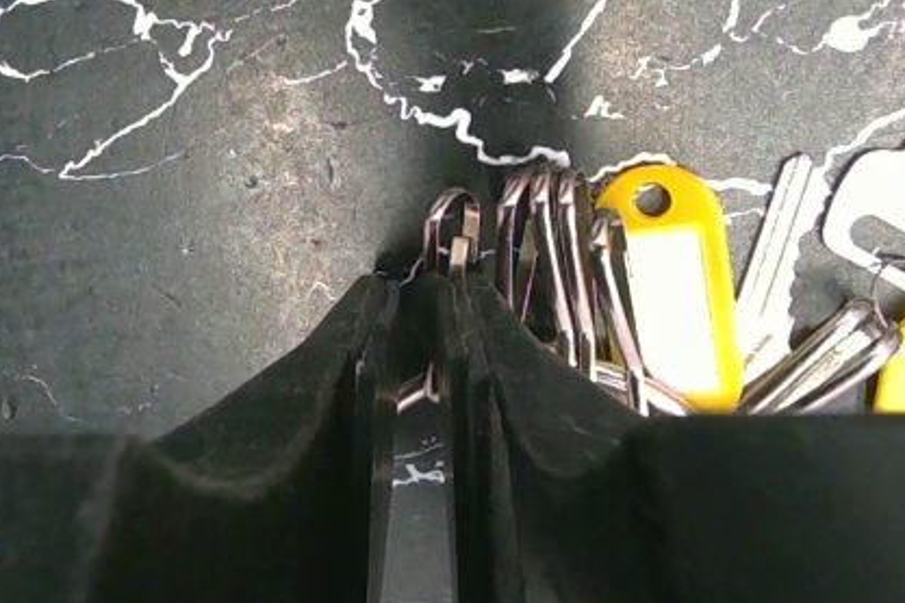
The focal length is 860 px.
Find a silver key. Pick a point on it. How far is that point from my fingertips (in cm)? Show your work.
Where the fingertips would meet: at (391, 277), depth ≈ 14.9 cm
Silver key: at (799, 189), depth ≈ 14.6 cm
Forward = object depth - fingertip depth = 14.6 - 14.9 = -0.3 cm
Right of the fingertips ≈ 7.0 cm
Down from the fingertips ≈ -1.5 cm
Total distance = √(forward² + right² + down²) = √((-0.3)² + 7.0² + (-1.5)²) = 7.2 cm
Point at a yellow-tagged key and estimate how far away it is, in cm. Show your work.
Pixel: (669, 211)
Edge pixels: (630, 303), (730, 274)
Size in the image = √((730 - 630)² + (303 - 274)²) = 104 px
True size ≈ 1.8 cm
Distance from the camera = focal length · true size / size in the image = 860 · 1.8 / 104 = 14.9 cm
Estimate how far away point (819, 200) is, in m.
0.146
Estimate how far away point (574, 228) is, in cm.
14.4
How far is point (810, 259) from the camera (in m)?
0.148
